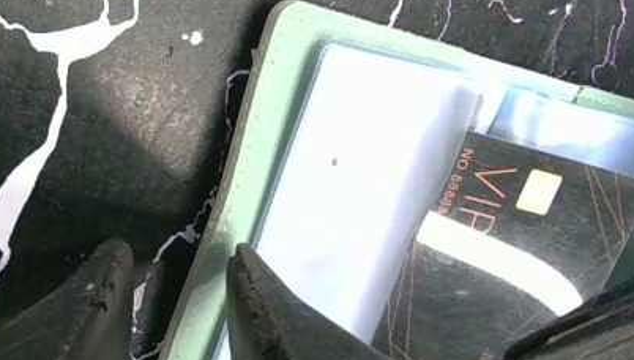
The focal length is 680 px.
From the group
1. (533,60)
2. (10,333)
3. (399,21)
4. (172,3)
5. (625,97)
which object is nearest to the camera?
(10,333)

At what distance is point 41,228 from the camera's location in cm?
13.2

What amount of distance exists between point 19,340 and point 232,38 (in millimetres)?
77

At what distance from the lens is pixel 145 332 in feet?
0.518

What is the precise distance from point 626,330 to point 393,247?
63 millimetres

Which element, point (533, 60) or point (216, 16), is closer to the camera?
point (216, 16)

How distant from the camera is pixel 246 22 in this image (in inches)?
5.48

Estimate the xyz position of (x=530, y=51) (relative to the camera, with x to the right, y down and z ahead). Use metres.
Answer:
(0.054, -0.034, 0.190)

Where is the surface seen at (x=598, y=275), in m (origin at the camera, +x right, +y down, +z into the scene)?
(0.084, 0.029, 0.228)

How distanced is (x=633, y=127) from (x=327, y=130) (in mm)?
109

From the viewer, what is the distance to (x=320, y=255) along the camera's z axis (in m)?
0.176

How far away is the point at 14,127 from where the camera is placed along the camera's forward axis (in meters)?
0.120

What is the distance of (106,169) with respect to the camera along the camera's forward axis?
0.135 metres

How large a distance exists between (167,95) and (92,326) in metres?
0.058

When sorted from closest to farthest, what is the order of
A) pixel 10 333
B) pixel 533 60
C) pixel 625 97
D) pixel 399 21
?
pixel 10 333
pixel 399 21
pixel 533 60
pixel 625 97

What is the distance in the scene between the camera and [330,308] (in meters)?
0.184

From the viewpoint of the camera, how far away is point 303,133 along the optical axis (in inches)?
6.14

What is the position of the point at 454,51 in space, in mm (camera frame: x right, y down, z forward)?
(32, -31, 172)

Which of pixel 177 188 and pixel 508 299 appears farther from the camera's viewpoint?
pixel 508 299

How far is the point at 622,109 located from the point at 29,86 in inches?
6.66

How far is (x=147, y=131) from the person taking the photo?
137 mm

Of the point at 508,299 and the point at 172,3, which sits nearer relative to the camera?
the point at 172,3

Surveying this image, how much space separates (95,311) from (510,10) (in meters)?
0.130
